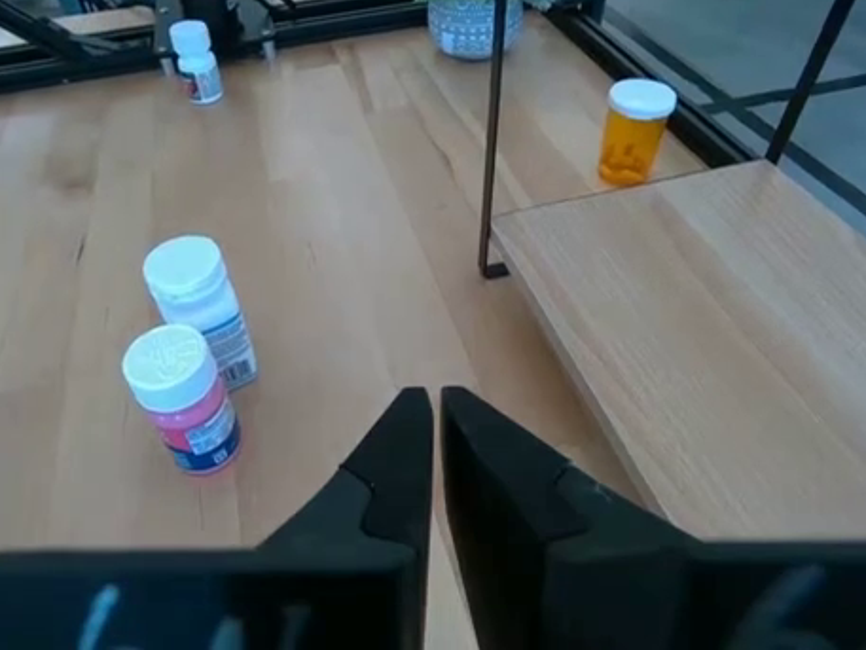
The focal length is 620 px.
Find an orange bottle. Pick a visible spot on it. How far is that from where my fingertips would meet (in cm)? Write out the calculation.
Where the fingertips would meet: at (443, 413), depth ≈ 10.9 cm
Orange bottle: at (635, 133), depth ≈ 43.1 cm
Forward = object depth - fingertip depth = 43.1 - 10.9 = 32.2 cm
Right of the fingertips ≈ 16.6 cm
Down from the fingertips ≈ -14.1 cm
Distance = sqrt(forward^2 + right^2 + down^2) = sqrt(32.2^2 + 16.6^2 + (-14.1)^2) = 38.9 cm
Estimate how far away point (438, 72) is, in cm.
60.7
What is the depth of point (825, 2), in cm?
268.5
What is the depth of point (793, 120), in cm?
38.1
